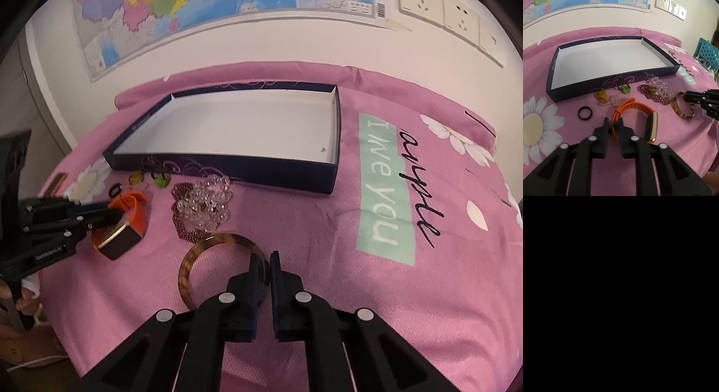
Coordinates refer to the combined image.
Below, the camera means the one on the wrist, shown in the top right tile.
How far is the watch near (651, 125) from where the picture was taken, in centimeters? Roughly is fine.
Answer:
11 centimeters.
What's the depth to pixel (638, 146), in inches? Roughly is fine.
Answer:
3 inches.
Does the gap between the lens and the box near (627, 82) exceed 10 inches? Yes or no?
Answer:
No.
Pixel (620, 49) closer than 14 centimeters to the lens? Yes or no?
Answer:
No.
